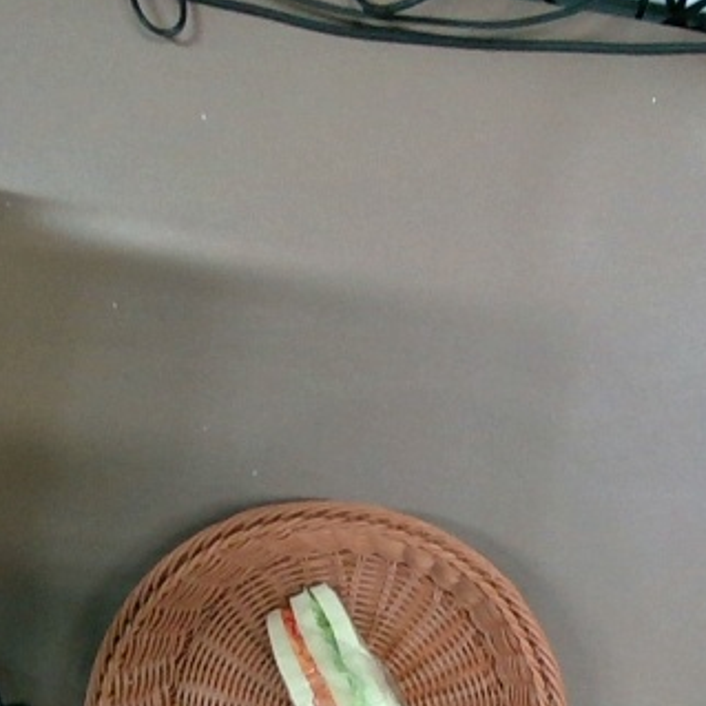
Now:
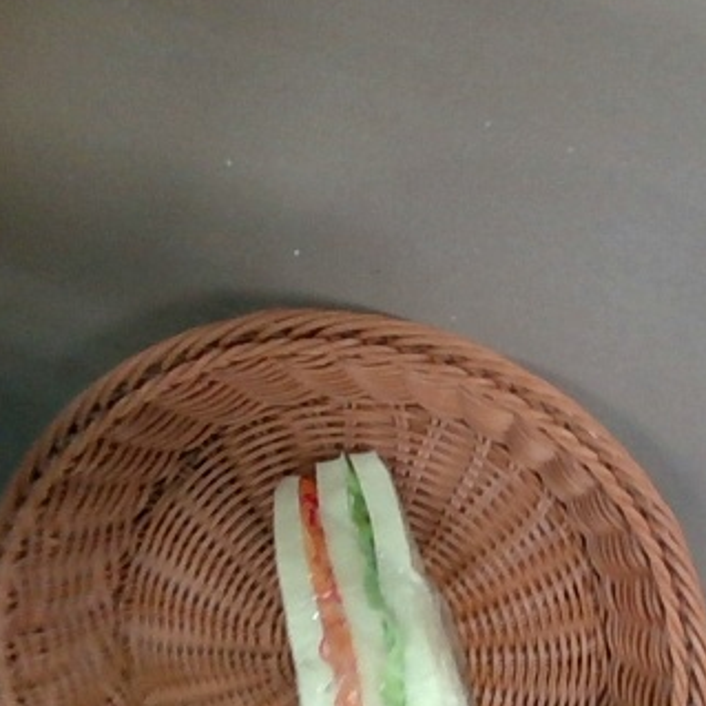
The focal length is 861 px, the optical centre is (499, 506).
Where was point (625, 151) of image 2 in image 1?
[440, 377]
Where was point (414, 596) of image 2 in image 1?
[364, 661]
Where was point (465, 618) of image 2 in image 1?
[403, 679]
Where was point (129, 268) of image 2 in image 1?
[150, 502]
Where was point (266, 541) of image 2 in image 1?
[265, 655]
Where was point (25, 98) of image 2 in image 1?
[74, 415]
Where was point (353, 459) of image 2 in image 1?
[312, 590]
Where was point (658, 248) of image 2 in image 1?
[472, 427]
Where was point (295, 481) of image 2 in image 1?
[278, 612]
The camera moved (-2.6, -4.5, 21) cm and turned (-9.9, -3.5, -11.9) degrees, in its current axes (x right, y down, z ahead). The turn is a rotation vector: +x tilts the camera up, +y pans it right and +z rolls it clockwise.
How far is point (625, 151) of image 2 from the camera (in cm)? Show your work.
Same point in image 1: (440, 377)
Lens distortion: small
Corrected for the turn = (440, 377) rotated by (9.9, 3.5, 11.9) degrees = (536, 216)
Shift in x = 536 − 625 = -89 px
Pixels from centre = 536 − 499 = 37 px
Depth = (focal length × move right − pixels from centre × move ahead) ÷ shift = (861 × (-2.6) − 37 × 21) ÷ (-89) = (-2238.6 − 777) ÷ (-89) = -3015.6 ÷ (-89) = 33.9 cm
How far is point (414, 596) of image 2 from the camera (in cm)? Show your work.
Same point in image 1: (364, 661)
Lens distortion: small
Corrected for the turn = (364, 661) rotated by (9.9, 3.5, 11.9) degrees = (405, 486)
Shift in y = 486 − 596 = -110 px
Pixels from centre = 486 − 506 = -20 px
Depth = (focal length × move down − pixels from centre × move ahead) ÷ shift = (861 × (-4.5) − (-20) × 21) ÷ (-110) = (-3874.5 − (-420)) ÷ (-110) = -3454.5 ÷ (-110) = 31.4 cm
